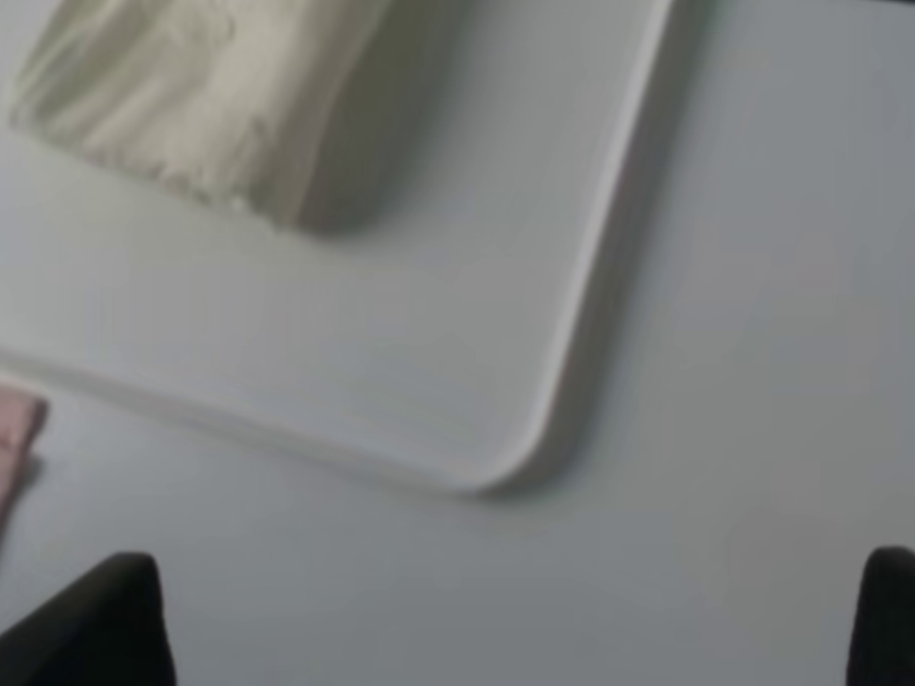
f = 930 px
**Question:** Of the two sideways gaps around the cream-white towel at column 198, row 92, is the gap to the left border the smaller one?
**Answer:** Yes.

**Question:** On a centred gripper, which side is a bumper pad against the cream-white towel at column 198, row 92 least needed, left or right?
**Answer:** Right.

